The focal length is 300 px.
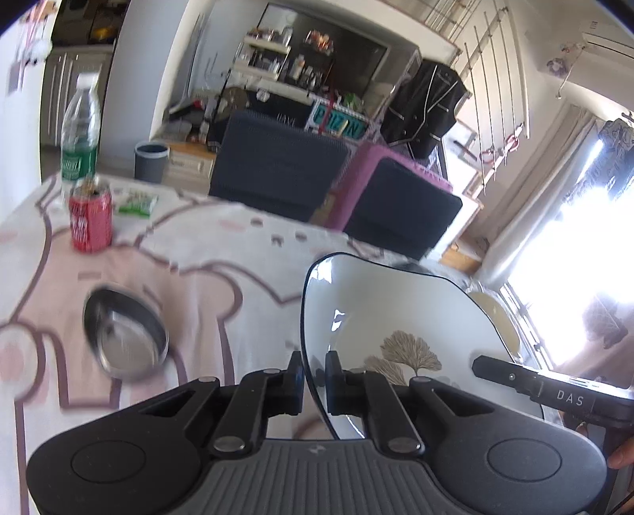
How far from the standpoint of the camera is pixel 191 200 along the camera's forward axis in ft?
1.704

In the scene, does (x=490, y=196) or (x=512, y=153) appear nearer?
(x=512, y=153)

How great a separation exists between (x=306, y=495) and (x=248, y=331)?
0.343 m

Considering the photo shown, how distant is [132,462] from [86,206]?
384mm

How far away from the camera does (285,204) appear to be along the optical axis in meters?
0.974

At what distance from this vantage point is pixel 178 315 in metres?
0.345

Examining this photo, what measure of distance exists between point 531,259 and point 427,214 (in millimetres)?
2339

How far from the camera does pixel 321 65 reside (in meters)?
1.591

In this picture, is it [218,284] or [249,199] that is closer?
[218,284]

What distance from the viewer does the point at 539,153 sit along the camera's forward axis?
88.15 inches

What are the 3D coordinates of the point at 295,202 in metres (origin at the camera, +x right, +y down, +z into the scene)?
(-0.069, -0.295, 0.975)

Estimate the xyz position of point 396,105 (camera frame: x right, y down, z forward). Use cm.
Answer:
(52.5, -119.8, 161.3)

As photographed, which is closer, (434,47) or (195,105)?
(434,47)

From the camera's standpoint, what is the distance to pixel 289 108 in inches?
67.58

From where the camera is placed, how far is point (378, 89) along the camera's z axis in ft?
5.822

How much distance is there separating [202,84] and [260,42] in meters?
0.701

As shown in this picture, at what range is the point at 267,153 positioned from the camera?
0.828m

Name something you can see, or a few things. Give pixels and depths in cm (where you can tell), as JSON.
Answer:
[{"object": "water bottle", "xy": [79, 139]}, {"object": "round steel bowl", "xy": [123, 337], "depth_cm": 29.0}, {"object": "green packet", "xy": [137, 204], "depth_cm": 44.4}, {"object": "red can", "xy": [90, 220], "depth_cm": 30.3}]
